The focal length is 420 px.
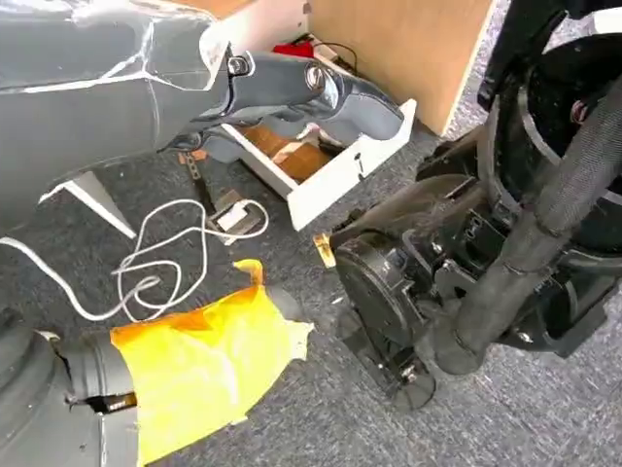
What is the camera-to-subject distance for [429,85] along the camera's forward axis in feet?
3.31

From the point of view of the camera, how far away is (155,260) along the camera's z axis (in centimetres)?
100.0

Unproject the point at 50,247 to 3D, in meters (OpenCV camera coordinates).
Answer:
(-0.659, 0.035, 1.019)

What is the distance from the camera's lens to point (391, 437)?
0.82 metres

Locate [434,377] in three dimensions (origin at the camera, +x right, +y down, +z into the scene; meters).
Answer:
(0.251, 0.292, 0.854)

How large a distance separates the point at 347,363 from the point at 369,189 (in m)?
0.44

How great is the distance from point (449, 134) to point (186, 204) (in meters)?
0.71

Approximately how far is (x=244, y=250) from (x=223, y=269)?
69mm

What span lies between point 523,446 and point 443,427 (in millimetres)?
149

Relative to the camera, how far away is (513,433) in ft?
2.67

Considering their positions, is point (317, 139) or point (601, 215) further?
point (317, 139)

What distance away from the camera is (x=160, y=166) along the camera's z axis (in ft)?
3.69

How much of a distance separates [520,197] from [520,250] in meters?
0.04

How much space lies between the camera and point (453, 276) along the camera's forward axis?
0.31 metres

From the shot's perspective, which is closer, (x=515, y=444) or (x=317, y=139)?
(x=515, y=444)

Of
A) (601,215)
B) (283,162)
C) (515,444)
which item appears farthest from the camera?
(283,162)

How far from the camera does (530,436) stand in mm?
812

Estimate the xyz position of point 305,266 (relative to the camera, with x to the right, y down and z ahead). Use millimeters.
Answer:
(-14, 77, 991)

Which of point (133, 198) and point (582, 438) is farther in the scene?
point (133, 198)

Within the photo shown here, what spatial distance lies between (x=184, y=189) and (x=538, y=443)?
0.97m

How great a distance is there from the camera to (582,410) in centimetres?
83.2

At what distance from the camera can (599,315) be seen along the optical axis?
0.30 meters

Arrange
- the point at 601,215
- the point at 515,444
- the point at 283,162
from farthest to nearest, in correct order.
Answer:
the point at 283,162, the point at 515,444, the point at 601,215
